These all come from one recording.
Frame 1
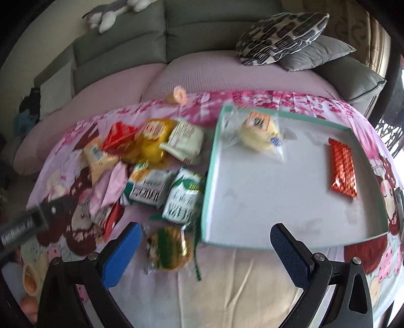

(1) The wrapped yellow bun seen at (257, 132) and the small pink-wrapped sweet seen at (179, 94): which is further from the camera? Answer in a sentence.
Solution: Out of the wrapped yellow bun seen at (257, 132) and the small pink-wrapped sweet seen at (179, 94), the one further from the camera is the small pink-wrapped sweet.
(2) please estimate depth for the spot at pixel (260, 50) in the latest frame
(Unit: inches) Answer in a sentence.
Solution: Seen from the camera, the spot at pixel (260, 50) in the latest frame lies at a depth of 14.7 inches.
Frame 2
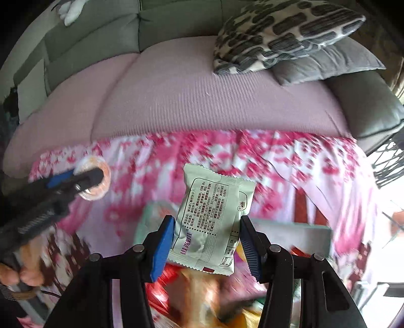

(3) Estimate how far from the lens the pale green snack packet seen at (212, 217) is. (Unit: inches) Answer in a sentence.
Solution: The photo places the pale green snack packet seen at (212, 217) at a depth of 4.3 inches.
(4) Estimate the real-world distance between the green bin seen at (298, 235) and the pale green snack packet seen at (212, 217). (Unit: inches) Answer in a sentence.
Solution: distance from the green bin seen at (298, 235) to the pale green snack packet seen at (212, 217) is roughly 7.4 inches
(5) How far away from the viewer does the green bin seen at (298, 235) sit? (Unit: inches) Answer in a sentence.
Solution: Looking through the camera, the green bin seen at (298, 235) is about 8.1 inches away.
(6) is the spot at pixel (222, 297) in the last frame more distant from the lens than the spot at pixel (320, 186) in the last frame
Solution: No
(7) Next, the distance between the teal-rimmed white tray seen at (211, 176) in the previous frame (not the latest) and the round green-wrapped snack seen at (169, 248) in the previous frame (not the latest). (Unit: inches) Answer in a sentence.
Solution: The segment joining the teal-rimmed white tray seen at (211, 176) in the previous frame (not the latest) and the round green-wrapped snack seen at (169, 248) in the previous frame (not the latest) has a length of 3.7 inches.
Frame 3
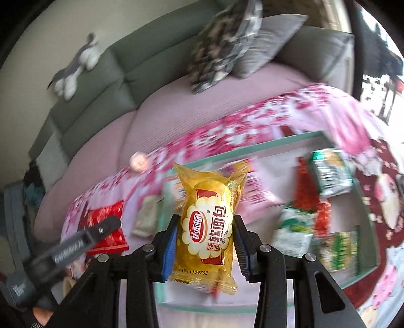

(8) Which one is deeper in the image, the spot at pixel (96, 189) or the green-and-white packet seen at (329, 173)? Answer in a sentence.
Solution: From the camera's viewpoint, the farther of the green-and-white packet seen at (329, 173) and the spot at pixel (96, 189) is the spot at pixel (96, 189).
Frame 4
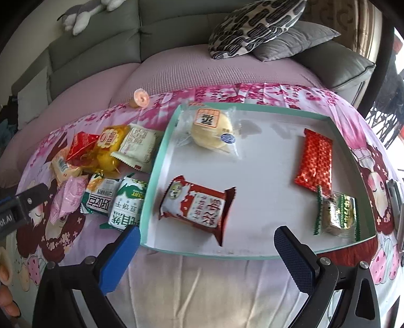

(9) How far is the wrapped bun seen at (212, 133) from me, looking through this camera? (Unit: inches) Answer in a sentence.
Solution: In this image, the depth of the wrapped bun seen at (212, 133) is roughly 8.0 inches.
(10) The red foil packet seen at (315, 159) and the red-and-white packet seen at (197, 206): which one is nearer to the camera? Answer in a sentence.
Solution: In this photo, of the red foil packet seen at (315, 159) and the red-and-white packet seen at (197, 206), the one closer to the camera is the red-and-white packet.
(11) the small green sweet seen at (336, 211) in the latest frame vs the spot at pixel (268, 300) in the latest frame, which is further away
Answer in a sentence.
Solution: When the small green sweet seen at (336, 211) in the latest frame and the spot at pixel (268, 300) in the latest frame are compared by camera distance, the farther is the small green sweet seen at (336, 211) in the latest frame.
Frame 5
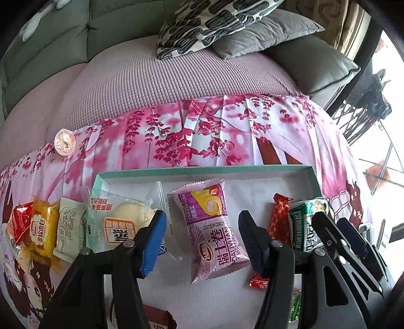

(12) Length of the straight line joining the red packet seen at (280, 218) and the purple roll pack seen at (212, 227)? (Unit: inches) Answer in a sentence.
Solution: From the red packet seen at (280, 218) to the purple roll pack seen at (212, 227) it is 3.6 inches.
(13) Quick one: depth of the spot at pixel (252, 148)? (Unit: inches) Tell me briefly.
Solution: The spot at pixel (252, 148) sits 8.7 inches from the camera.
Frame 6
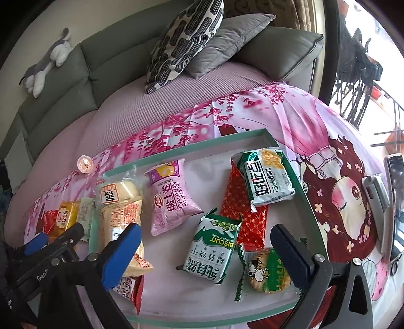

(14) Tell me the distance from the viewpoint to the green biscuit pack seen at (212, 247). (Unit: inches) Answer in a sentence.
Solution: The green biscuit pack seen at (212, 247) appears at a camera distance of 5.5 inches.
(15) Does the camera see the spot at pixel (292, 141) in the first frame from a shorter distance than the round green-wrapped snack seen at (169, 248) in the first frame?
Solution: No
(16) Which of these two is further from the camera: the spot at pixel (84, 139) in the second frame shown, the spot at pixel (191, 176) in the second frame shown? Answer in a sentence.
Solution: Measured from the camera, the farther of the spot at pixel (84, 139) in the second frame shown and the spot at pixel (191, 176) in the second frame shown is the spot at pixel (84, 139) in the second frame shown.
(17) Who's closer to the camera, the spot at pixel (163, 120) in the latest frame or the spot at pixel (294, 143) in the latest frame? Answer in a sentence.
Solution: Of the spot at pixel (294, 143) in the latest frame and the spot at pixel (163, 120) in the latest frame, the one nearer the lens is the spot at pixel (294, 143) in the latest frame.
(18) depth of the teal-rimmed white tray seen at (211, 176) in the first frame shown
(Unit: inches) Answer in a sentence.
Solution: Seen from the camera, the teal-rimmed white tray seen at (211, 176) in the first frame shown lies at a depth of 7.3 inches.
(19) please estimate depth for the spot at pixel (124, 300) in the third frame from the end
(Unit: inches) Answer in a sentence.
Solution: The camera's distance to the spot at pixel (124, 300) in the third frame from the end comes out to 4.7 inches.
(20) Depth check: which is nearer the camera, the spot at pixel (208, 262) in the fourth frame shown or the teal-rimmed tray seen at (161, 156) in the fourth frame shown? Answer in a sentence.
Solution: Between the spot at pixel (208, 262) in the fourth frame shown and the teal-rimmed tray seen at (161, 156) in the fourth frame shown, the one that comes first in depth is the spot at pixel (208, 262) in the fourth frame shown.
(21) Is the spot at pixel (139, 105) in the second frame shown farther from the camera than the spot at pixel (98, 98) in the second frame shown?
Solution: No
